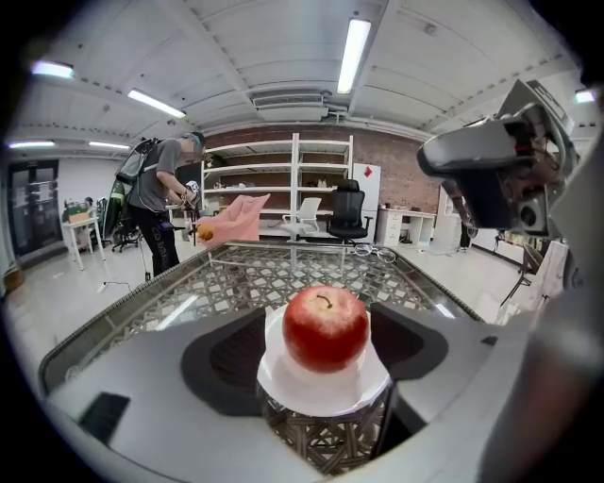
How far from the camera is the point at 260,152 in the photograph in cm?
246.9

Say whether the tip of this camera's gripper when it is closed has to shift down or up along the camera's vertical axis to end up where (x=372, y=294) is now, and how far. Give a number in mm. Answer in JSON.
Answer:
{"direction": "down", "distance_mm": 62}

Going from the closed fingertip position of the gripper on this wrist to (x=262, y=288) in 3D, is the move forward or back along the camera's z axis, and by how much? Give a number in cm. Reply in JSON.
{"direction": "forward", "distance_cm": 15.3}

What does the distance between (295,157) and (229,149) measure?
127.0 centimetres

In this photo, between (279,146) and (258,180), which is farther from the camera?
(258,180)

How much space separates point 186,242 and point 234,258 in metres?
2.704

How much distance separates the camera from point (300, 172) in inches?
96.72

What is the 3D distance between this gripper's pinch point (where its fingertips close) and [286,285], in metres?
0.182

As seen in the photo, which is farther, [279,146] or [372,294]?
[279,146]

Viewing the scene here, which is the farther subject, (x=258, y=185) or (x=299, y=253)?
(x=258, y=185)

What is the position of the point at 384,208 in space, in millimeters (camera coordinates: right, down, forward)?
(1390, -532, 2464)

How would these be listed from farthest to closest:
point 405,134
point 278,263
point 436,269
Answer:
point 405,134 → point 436,269 → point 278,263

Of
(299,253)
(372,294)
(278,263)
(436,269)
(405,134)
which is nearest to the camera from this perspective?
(372,294)

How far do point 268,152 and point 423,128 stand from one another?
3.346m

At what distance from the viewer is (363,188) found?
220.5 centimetres

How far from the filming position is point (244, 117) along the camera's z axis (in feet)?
7.783

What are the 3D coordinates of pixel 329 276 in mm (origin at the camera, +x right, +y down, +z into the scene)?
(44, 91, 315)

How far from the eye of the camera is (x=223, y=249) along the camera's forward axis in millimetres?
416

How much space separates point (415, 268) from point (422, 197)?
3.340 meters

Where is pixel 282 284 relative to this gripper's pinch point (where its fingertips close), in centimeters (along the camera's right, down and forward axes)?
(-6.5, 4.4, 17.0)

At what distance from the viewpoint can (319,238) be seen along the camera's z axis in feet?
8.087

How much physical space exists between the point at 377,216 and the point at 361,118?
1914 millimetres

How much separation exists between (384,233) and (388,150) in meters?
1.736

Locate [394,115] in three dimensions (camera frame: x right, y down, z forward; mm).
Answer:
(1688, -2439, 2050)

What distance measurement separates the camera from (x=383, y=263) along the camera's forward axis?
0.361 metres

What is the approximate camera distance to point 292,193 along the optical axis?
2.237 m

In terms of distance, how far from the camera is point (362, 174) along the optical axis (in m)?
2.146
